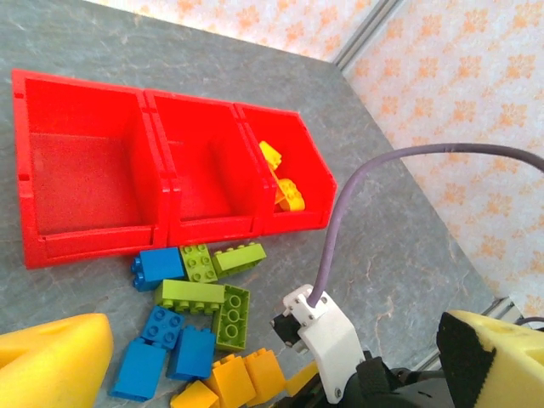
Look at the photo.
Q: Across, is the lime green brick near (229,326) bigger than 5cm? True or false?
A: false
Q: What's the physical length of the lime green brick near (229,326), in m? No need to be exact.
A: 0.07m
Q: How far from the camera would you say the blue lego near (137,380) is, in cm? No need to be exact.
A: 27cm
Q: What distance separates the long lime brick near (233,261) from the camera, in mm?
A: 376mm
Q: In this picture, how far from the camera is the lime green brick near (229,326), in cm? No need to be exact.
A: 35cm
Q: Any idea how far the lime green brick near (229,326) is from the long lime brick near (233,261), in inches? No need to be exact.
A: 3in
